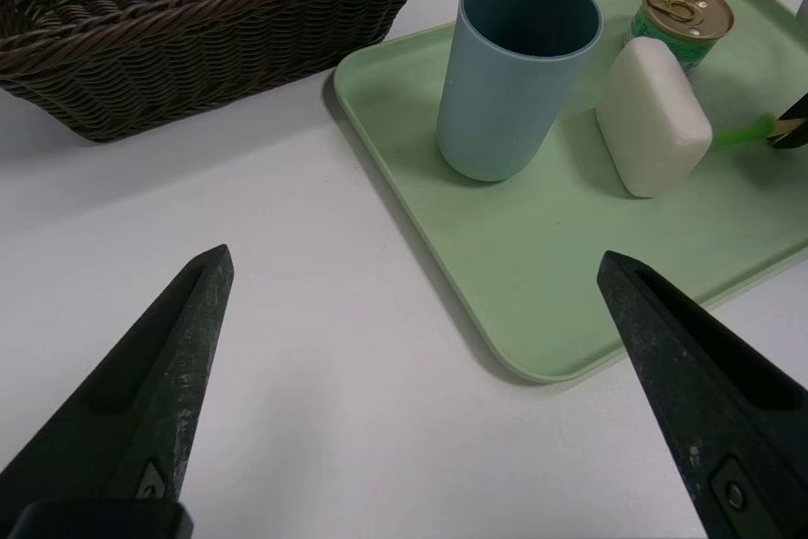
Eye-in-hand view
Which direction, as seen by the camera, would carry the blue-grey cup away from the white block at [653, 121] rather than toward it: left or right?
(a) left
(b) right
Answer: (a) left
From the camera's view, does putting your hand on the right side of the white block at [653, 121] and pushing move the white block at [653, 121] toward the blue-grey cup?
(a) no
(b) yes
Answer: (b) yes
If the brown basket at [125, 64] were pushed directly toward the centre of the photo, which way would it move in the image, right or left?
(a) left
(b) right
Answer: (b) right
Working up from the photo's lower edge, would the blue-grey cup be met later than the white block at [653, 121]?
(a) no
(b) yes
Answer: (b) yes
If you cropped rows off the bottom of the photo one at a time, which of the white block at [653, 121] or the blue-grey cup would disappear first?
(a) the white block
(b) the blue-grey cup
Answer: (a) the white block
